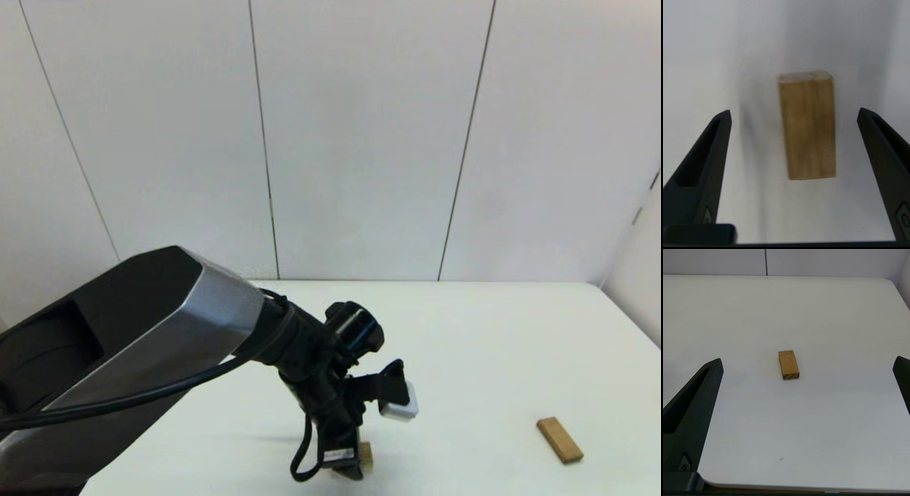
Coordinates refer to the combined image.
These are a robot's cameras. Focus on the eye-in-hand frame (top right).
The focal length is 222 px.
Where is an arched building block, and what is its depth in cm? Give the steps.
Location: (806, 125)
Endpoints: (783, 128), (835, 123)
Size in pixels = √((835 − 783)² + (128 − 123)²) = 52 px
True size ≈ 2.6 cm
Distance = focal length × true size ÷ size in pixels = 222 × 2.6 ÷ 52 = 11.1 cm
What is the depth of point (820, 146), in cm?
11.3
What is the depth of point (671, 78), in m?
0.138
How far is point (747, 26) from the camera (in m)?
0.126
